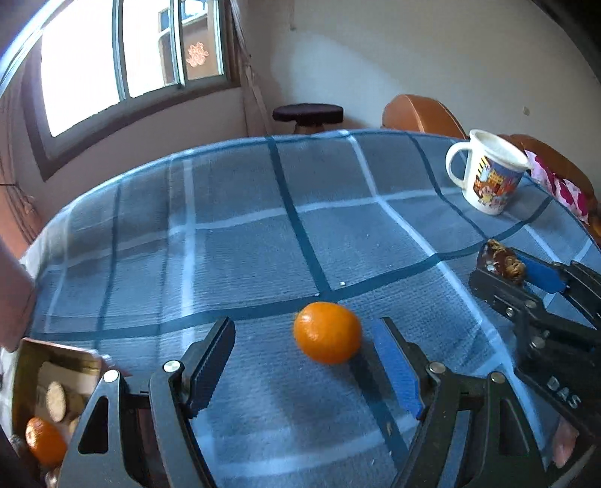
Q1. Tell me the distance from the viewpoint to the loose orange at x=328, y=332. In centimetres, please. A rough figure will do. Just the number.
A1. 12

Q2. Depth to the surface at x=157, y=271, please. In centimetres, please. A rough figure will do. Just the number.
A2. 18

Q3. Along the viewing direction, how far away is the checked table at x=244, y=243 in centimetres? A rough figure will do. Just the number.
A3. 20

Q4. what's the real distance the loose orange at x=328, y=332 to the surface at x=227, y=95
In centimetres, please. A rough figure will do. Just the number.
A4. 214

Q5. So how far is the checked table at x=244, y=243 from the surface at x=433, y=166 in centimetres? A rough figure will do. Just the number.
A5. 28

